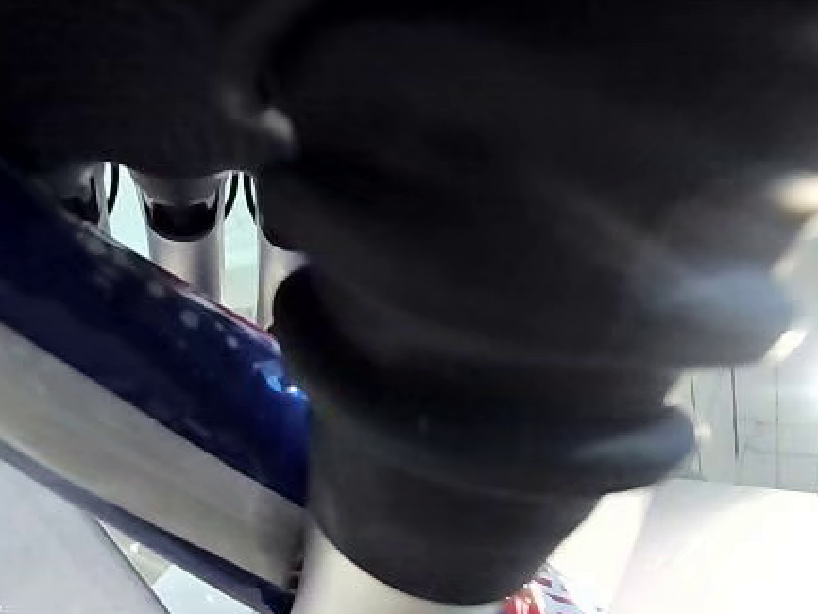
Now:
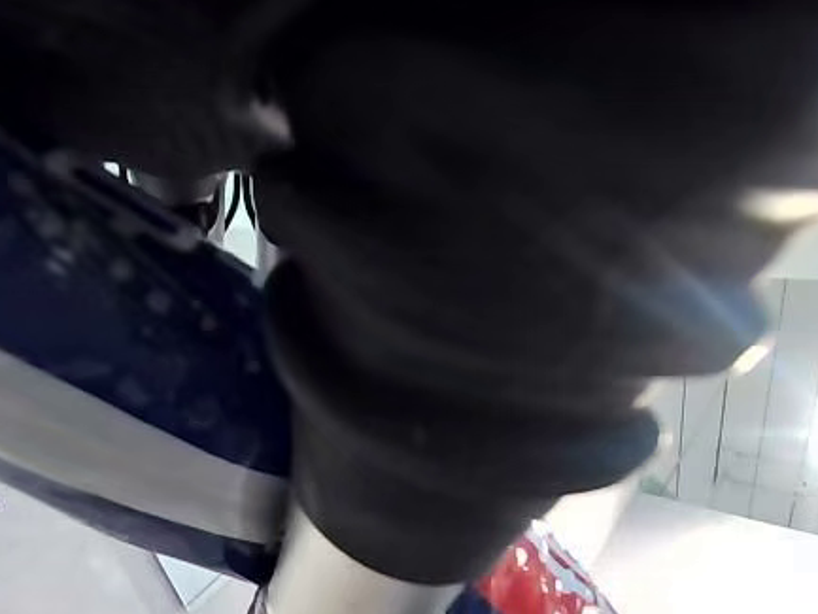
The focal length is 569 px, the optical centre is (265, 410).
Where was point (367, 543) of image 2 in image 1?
on the gripper
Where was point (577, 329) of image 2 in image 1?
on the gripper
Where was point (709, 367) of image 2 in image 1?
on the gripper
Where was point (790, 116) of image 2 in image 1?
on the gripper
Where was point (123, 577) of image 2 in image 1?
out of view
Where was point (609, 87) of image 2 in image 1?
on the gripper
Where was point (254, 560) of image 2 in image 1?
on the gripper
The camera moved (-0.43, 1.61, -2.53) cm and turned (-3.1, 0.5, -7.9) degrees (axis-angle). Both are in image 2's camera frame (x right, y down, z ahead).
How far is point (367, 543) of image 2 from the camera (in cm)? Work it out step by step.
Same point in image 1: it moves with the camera, so can't triangulate
Depth ≈ 8.3 cm
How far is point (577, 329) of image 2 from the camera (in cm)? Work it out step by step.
Same point in image 1: it moves with the camera, so can't triangulate
Depth ≈ 5.8 cm
